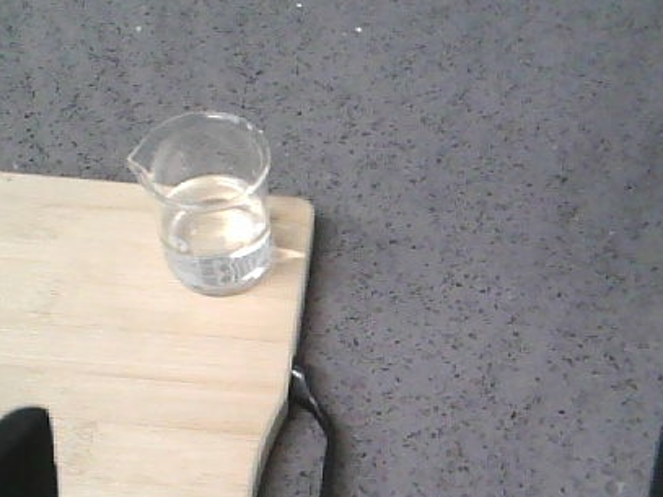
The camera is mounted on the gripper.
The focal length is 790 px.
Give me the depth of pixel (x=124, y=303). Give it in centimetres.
I'd estimate 32.7 centimetres.
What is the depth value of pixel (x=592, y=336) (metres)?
It's about 0.339 metres away.
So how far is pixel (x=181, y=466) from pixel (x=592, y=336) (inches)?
I get 7.0 inches.
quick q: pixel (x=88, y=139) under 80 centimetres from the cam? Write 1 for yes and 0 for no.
1
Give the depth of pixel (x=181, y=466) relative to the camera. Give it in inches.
11.2 inches.
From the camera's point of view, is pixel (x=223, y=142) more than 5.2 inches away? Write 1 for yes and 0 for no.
1
